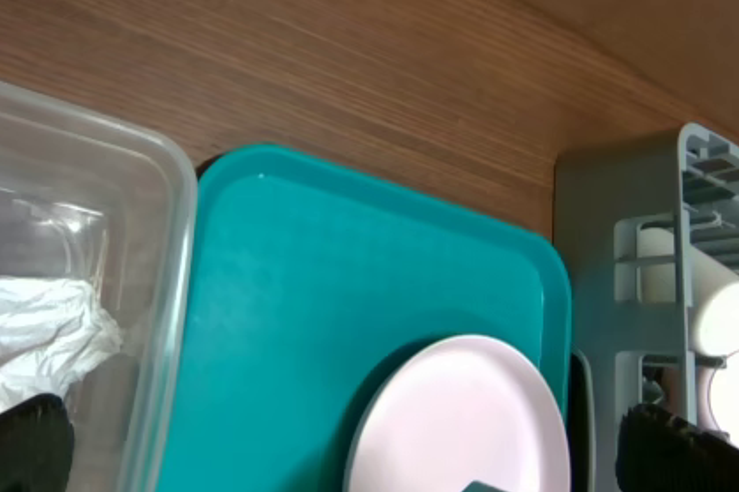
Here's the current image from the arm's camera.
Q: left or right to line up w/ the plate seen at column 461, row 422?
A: The plate seen at column 461, row 422? right.
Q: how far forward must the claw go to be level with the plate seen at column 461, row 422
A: Still 21.5 centimeters.
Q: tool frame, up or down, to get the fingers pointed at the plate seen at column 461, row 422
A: Move down.
